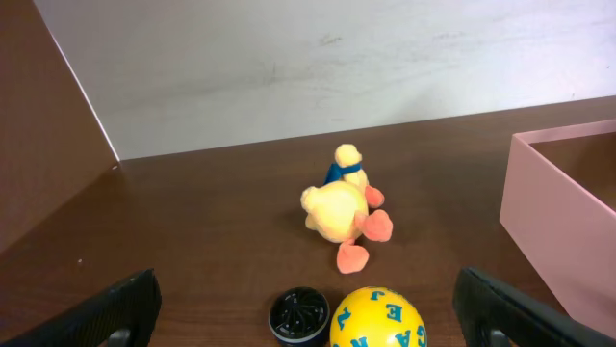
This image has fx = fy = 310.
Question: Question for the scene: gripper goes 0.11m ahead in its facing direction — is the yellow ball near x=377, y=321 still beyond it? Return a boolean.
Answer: False

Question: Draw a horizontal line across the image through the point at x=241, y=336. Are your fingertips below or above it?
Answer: In the image, the fingertips are above the point at x=241, y=336.

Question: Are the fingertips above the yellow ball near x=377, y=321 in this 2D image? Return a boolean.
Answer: True.

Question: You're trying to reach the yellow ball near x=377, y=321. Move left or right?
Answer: My answer: right.

